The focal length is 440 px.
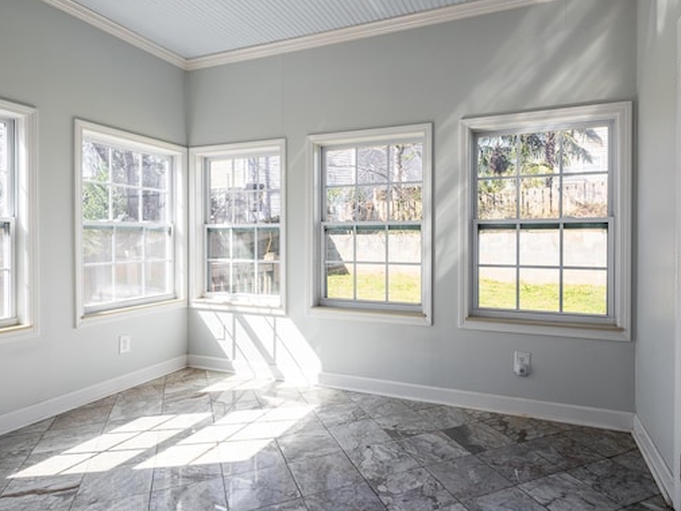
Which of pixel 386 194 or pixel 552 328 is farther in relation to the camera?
pixel 386 194

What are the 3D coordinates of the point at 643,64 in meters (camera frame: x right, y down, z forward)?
(1.87, -1.18, 2.57)

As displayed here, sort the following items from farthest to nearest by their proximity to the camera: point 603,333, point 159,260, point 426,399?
1. point 159,260
2. point 426,399
3. point 603,333

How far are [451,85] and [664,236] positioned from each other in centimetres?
184

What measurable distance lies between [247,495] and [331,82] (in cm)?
306

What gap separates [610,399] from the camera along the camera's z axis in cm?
289

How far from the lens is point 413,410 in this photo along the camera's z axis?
3.27 metres

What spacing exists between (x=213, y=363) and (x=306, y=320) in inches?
44.4

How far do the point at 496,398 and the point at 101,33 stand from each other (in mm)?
4170

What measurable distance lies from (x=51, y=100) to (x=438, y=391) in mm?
3547

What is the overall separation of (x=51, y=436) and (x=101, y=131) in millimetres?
2218

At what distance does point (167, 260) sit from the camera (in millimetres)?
4327

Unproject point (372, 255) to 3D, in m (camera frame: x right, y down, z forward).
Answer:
(0.28, 0.00, 3.74)

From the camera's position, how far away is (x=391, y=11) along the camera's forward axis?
131 inches

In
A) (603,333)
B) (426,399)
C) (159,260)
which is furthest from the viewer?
(159,260)

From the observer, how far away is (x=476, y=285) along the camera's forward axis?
336cm

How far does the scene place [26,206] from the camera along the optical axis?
3131 millimetres

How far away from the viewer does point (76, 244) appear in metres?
3.45

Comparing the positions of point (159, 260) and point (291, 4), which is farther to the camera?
point (159, 260)

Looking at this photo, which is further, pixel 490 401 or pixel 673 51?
pixel 490 401

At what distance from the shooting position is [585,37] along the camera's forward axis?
9.43 feet

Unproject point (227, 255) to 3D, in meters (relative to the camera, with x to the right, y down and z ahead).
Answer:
(-1.09, 0.00, 4.39)

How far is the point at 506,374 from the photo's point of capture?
318cm
